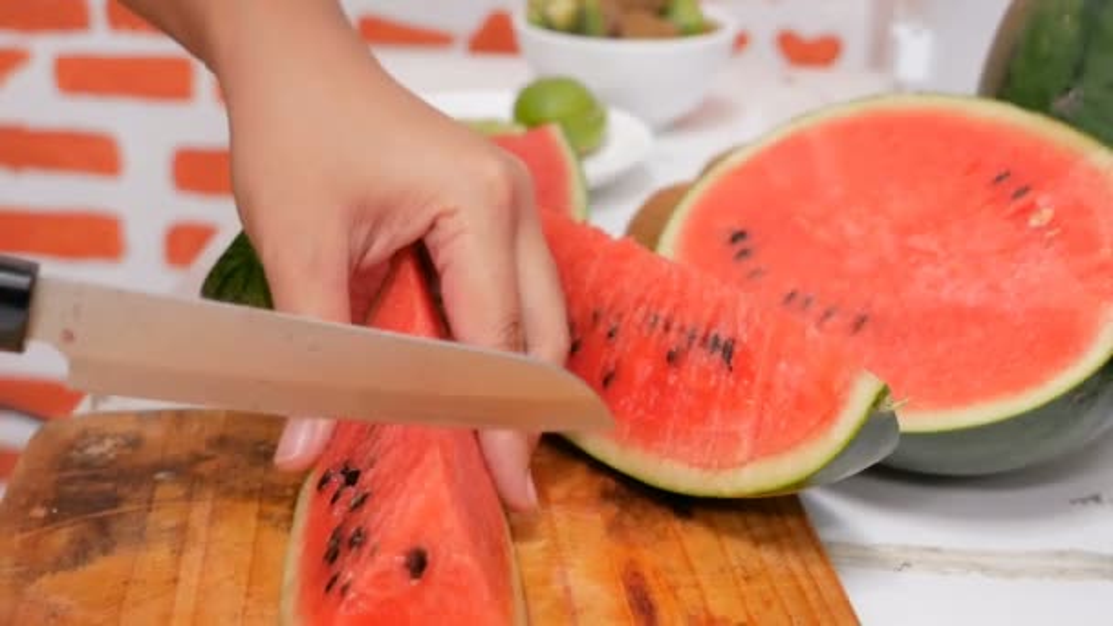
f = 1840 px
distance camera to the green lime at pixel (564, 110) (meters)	1.11
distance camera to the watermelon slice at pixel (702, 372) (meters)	0.80
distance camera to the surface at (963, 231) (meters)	0.85
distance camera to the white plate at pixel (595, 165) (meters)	1.10
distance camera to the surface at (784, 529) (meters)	0.78
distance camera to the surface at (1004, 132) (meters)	0.87
